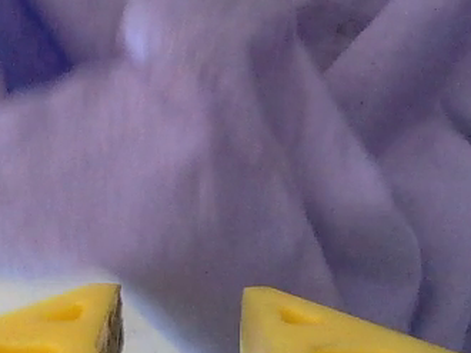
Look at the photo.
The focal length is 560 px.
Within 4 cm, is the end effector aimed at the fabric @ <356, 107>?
Nope.
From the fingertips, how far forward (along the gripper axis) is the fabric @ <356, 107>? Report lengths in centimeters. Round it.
9 cm.
